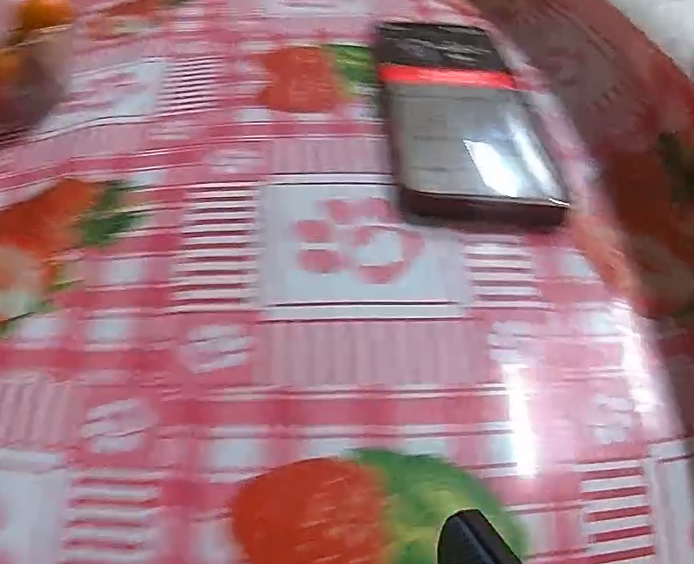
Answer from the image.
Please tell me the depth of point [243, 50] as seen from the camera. I'd estimate 0.294 meters.
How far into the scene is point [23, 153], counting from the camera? 0.234 meters, roughly.
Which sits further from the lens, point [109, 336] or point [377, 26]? Point [377, 26], I'd say.
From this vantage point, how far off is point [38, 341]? Estimated at 0.162 meters.
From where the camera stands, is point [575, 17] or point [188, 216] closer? Point [188, 216] is the nearer one.
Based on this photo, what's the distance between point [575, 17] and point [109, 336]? 0.299 meters or so.
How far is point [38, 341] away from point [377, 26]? Around 0.252 meters.
